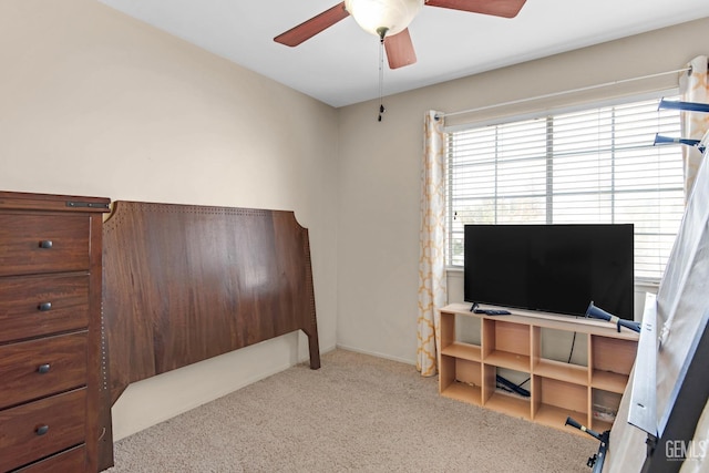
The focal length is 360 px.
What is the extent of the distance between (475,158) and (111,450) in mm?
3218

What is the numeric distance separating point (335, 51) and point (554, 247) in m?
2.11

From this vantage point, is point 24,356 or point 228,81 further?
point 228,81

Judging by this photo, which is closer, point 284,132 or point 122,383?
point 122,383

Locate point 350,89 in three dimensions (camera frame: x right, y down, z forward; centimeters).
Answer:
(-4, -137, 339)

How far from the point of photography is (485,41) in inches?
99.9

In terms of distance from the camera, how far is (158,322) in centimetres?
229

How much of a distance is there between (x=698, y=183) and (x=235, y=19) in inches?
100

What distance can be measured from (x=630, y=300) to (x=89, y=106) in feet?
11.3

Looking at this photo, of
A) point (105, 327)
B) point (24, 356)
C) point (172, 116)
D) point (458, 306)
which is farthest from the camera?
point (458, 306)

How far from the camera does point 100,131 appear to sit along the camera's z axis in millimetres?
2135

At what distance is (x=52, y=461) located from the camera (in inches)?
58.5

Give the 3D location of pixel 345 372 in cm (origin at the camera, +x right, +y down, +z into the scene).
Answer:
(-8, 121, 323)

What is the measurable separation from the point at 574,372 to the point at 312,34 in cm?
262

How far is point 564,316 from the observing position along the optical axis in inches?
102

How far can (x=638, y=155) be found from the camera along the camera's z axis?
2473 millimetres

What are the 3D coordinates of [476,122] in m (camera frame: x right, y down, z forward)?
(1.04, -0.97, 3.08)

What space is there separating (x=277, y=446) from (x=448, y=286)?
1872 mm

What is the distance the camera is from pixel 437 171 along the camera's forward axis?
3170 millimetres

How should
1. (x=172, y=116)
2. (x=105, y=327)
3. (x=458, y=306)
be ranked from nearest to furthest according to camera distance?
(x=105, y=327), (x=172, y=116), (x=458, y=306)

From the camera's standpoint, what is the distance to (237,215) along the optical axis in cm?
283

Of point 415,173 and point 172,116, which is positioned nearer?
point 172,116

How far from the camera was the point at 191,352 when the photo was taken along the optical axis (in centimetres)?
245
